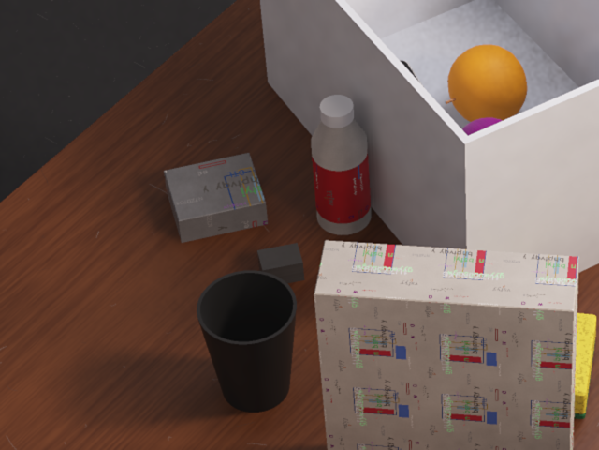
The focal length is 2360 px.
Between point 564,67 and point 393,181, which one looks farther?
point 564,67

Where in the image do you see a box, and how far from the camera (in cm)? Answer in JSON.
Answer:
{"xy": [215, 197], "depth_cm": 219.3}

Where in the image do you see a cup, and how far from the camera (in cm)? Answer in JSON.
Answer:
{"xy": [250, 320], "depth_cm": 205.3}

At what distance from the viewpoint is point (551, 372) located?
5.975 feet

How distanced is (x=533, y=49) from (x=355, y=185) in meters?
0.306

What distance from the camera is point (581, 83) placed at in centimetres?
229.9

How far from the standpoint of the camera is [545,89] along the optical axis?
7.571ft

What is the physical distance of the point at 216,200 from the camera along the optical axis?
219.0cm

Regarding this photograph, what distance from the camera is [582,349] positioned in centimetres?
202.7

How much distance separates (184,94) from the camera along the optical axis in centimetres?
234.1

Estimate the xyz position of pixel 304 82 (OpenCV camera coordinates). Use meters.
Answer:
(0.005, -0.136, 2.245)

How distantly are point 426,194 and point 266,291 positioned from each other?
6.64 inches

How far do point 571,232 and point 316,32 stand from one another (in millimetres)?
298

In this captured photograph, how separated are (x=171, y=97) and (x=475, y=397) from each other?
2.000 ft

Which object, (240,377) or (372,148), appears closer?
(240,377)

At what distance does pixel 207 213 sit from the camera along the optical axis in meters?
2.179

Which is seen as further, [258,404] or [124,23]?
[124,23]

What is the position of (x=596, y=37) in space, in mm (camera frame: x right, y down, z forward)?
(281, -178, 2230)

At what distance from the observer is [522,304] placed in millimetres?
1776
